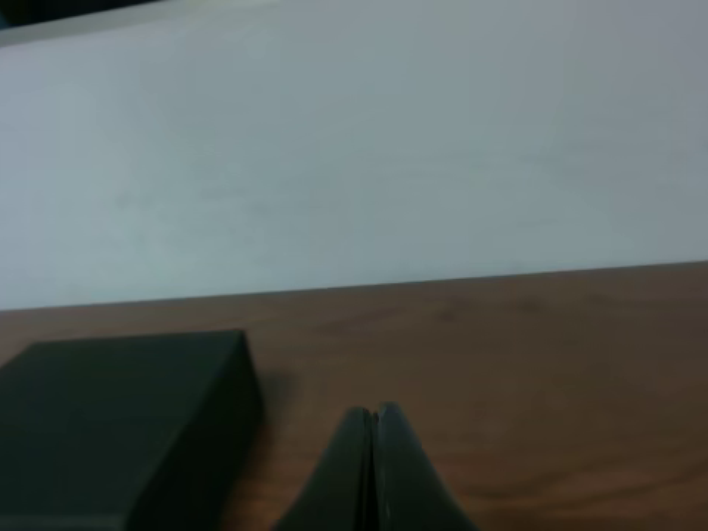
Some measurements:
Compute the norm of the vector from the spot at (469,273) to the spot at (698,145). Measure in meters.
It comes to 0.292 m.

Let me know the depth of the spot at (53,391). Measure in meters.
It's 0.358 m away.

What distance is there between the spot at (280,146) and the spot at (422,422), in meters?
That's roughly 0.362 m.

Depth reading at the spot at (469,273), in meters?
The spot at (469,273) sits about 0.613 m away.

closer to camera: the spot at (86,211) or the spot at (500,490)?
The spot at (500,490) is nearer.

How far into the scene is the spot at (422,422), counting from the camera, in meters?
About 0.388 m from the camera.

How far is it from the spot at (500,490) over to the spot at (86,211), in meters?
Around 0.612 m.

